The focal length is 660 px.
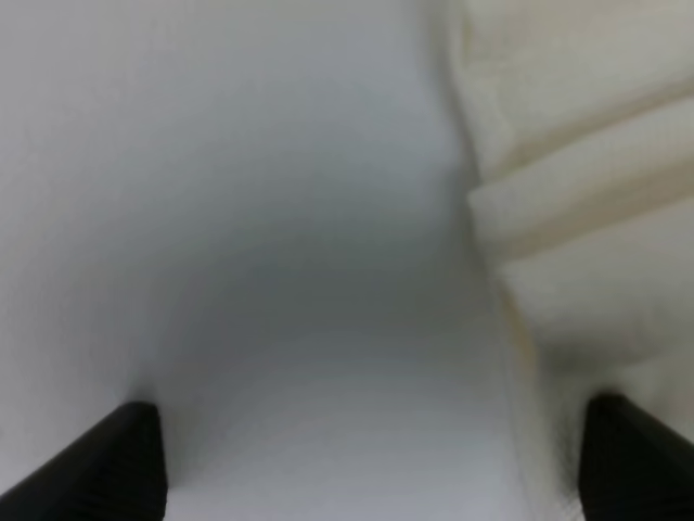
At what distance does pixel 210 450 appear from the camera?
0.127 meters

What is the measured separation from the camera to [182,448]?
0.126 metres

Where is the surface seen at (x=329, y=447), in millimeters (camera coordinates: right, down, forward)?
(-5, 36, 130)

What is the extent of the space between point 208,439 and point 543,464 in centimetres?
6.5

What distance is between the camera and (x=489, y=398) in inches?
5.14

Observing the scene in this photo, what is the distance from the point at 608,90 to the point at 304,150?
54 millimetres

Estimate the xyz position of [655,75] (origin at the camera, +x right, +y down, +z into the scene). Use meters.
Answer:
(0.052, -0.033, 0.115)

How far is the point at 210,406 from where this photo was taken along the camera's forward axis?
0.125m

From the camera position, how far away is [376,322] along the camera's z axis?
0.123 m

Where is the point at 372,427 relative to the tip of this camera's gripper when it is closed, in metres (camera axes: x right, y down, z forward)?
(0.000, 0.002, 0.006)

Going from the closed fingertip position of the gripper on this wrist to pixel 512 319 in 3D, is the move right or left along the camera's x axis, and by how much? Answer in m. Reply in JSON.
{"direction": "right", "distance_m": 0.026}

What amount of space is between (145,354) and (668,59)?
0.106m

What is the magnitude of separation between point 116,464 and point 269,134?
0.058 m

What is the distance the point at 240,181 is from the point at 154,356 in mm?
36

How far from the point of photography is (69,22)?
10.3 centimetres

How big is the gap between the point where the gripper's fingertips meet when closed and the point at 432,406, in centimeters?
1.4

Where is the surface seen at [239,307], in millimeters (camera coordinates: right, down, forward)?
(-21, 8, 119)

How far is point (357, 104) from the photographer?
111 millimetres

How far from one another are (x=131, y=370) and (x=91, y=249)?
0.024 metres

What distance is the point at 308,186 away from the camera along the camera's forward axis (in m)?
0.114

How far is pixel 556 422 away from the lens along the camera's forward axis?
0.127 meters
